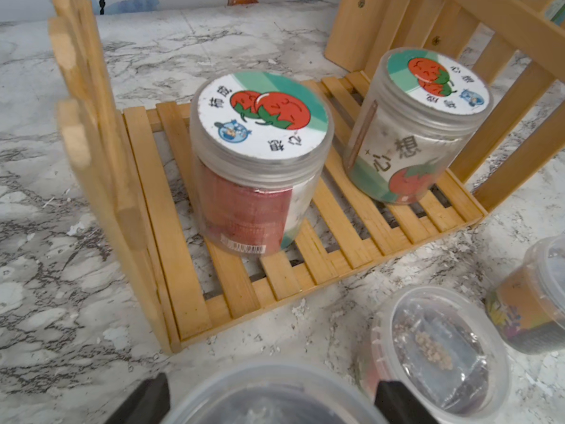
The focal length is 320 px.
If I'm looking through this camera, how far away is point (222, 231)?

Maybe 210 millimeters.

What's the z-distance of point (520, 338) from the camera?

Around 237 millimeters.

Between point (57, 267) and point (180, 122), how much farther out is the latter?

I'd say 76 millimeters.

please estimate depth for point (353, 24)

381 millimeters.

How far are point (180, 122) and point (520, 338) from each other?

That's roughly 319 millimeters.

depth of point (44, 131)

282 millimeters or so.

